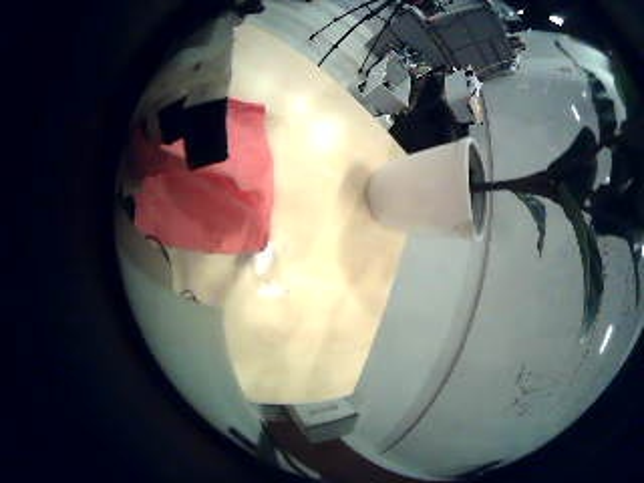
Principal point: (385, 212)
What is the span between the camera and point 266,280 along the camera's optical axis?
0.185m

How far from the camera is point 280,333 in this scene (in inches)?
7.31

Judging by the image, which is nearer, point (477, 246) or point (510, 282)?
point (510, 282)

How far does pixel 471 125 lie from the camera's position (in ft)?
3.316

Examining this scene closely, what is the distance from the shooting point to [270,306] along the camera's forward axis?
183mm

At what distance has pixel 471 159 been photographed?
28.2 cm

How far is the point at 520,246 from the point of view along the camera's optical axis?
535 millimetres

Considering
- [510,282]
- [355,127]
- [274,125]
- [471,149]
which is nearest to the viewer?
[274,125]

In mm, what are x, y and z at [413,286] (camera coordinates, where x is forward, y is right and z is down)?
(789, 150, 416)

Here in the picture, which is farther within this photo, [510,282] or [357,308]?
[510,282]

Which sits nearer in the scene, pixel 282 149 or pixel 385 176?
pixel 282 149

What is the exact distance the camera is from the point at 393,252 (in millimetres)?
390

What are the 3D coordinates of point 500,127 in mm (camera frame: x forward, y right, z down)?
(834, 822, -616)

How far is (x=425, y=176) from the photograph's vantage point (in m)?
0.226

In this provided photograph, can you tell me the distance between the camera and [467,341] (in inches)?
19.41

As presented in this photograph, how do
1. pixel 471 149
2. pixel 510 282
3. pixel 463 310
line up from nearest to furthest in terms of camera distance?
pixel 471 149 → pixel 510 282 → pixel 463 310

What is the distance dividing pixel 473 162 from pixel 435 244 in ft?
1.991

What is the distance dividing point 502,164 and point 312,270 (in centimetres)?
105.2

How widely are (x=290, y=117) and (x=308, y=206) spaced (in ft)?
0.530

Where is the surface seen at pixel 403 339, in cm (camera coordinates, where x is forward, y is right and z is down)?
(68.0, 9.3, 70.3)

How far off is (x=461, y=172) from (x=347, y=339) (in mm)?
414

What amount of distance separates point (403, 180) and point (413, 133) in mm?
981

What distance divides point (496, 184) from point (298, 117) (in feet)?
1.165
